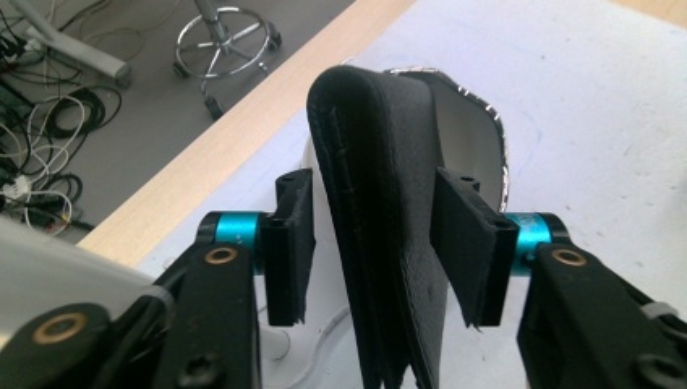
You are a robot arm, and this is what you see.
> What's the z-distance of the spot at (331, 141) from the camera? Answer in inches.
About 3.4 in
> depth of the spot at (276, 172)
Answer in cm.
About 32.3 cm
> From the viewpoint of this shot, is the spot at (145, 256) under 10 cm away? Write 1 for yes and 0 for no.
0
